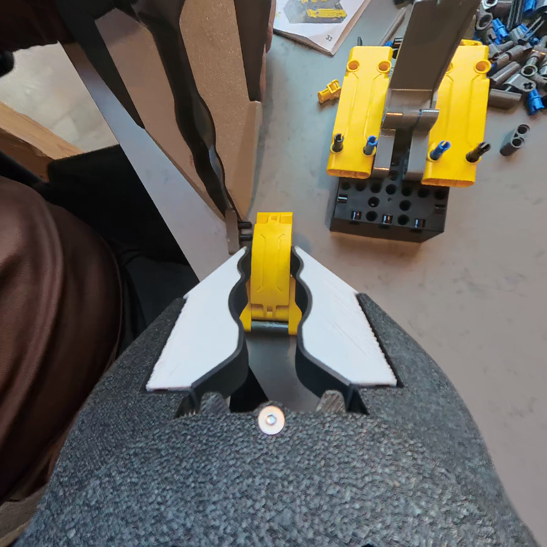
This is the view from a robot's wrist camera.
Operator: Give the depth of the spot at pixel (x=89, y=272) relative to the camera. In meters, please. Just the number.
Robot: 0.250
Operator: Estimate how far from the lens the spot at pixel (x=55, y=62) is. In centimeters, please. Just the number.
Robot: 114.9
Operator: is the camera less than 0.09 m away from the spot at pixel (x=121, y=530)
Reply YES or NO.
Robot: YES
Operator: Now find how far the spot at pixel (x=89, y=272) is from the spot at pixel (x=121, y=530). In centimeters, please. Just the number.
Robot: 27.8
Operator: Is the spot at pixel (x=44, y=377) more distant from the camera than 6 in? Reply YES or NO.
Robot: YES
